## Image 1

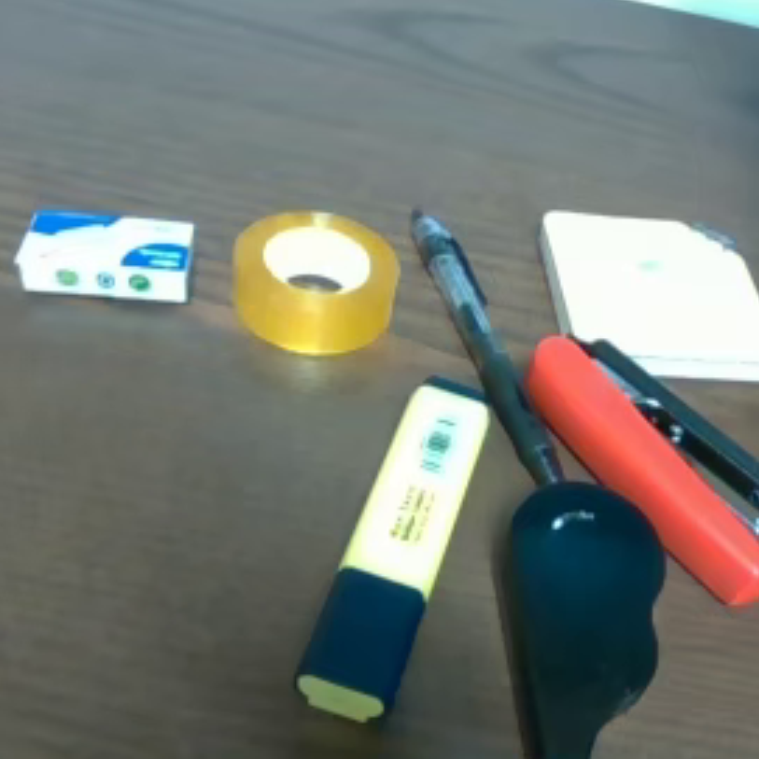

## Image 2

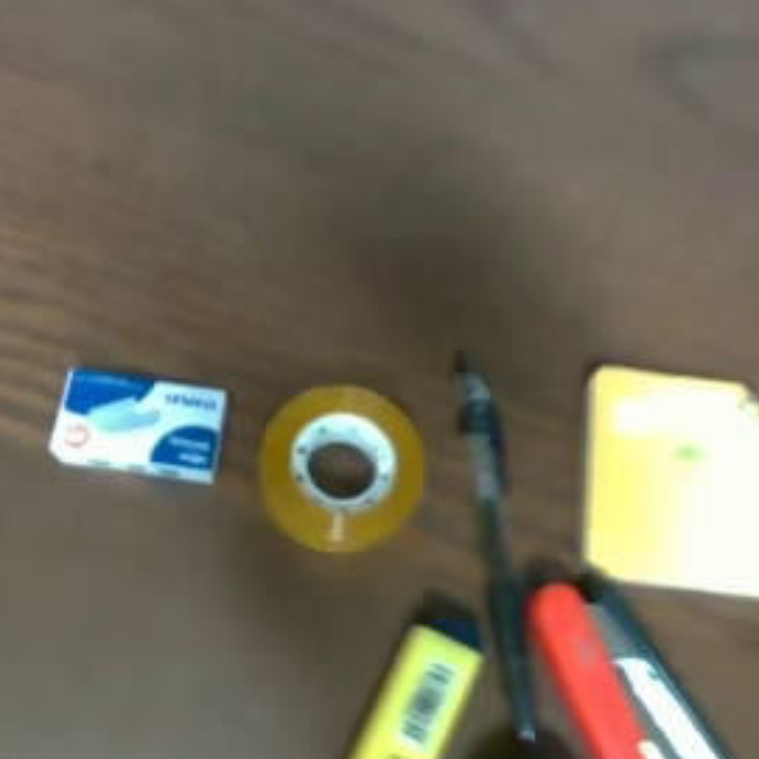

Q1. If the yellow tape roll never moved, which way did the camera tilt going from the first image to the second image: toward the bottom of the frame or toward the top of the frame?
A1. toward the top of the frame

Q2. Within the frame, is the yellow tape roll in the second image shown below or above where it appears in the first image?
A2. below

